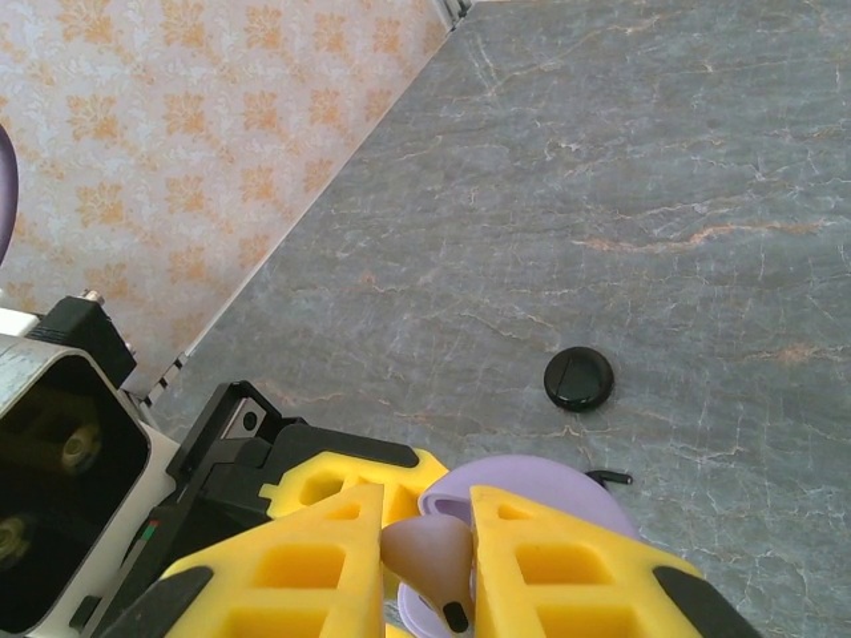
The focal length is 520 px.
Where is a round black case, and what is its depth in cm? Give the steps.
Position in the image: (580, 378)
Endpoints: (544, 379), (613, 379)
Apparent span = 613 − 544 = 69 px
Physical span ≈ 4.8 cm
Distance from the camera = focal length × physical span ÷ apparent span = 520 × 4.8 ÷ 69 = 36.2 cm
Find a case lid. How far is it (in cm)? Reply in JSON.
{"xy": [539, 481], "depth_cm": 10.6}
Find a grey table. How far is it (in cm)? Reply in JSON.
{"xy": [638, 160], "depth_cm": 46.5}
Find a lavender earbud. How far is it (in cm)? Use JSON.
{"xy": [432, 558], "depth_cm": 8.6}
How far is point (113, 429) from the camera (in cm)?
11.5
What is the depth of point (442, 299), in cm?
49.1
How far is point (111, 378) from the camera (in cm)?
12.4
